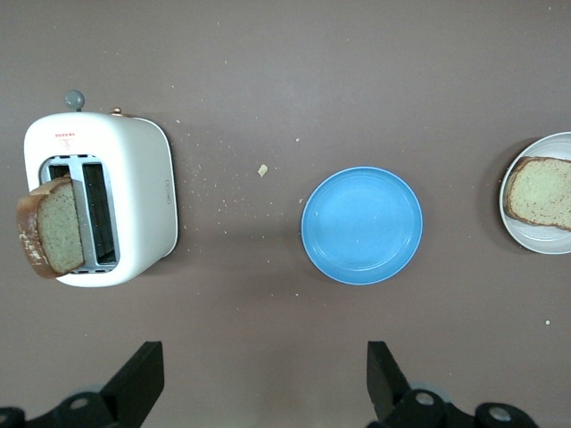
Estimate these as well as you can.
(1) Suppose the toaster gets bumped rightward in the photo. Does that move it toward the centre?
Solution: Yes
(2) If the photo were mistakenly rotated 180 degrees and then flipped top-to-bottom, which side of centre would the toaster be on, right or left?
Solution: Right
